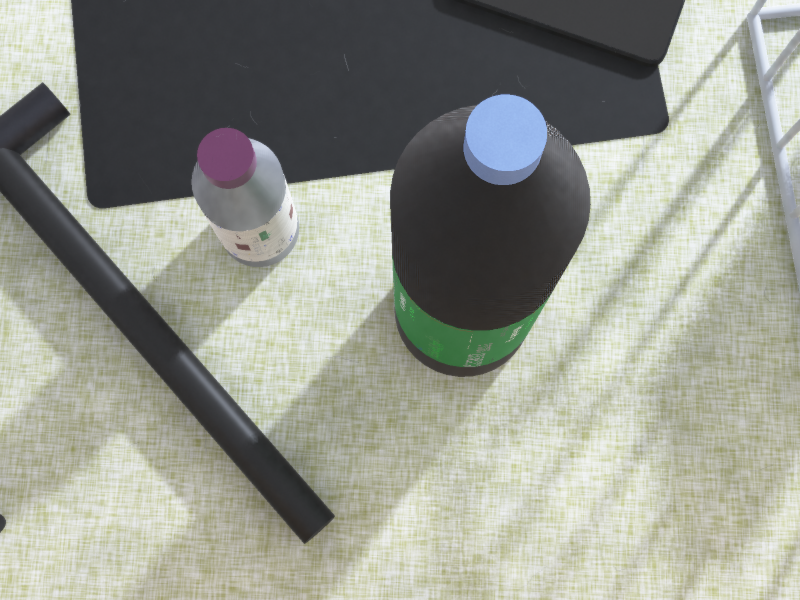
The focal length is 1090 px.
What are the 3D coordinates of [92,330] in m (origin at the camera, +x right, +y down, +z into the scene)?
(-0.198, 0.020, 0.704)

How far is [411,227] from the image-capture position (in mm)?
465

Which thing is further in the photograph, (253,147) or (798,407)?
(798,407)

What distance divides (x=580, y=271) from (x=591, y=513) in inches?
6.08

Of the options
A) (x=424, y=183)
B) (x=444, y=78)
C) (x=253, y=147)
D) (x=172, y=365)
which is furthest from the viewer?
(x=444, y=78)

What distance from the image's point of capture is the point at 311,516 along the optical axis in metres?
0.653

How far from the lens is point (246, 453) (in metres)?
0.661

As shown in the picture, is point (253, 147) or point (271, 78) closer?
point (253, 147)

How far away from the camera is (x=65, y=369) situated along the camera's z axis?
69.8 cm

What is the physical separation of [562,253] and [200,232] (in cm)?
32.3

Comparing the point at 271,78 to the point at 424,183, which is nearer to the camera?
the point at 424,183

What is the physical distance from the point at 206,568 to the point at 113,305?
6.79 inches

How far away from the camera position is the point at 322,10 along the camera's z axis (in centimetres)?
75.1

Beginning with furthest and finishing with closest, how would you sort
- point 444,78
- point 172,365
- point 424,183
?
point 444,78 → point 172,365 → point 424,183

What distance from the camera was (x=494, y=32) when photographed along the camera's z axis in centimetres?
74.7

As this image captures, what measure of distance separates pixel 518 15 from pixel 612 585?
37.7 cm

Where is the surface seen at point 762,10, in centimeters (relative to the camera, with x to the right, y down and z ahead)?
(24.5, -19.6, 74.0)

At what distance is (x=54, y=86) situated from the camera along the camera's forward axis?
74.1 cm

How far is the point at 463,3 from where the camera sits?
749mm

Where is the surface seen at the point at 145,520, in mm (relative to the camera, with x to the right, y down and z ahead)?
(-158, 137, 678)

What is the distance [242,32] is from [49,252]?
197 mm

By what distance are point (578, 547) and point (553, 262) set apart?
0.271m

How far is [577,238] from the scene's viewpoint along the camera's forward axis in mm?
471
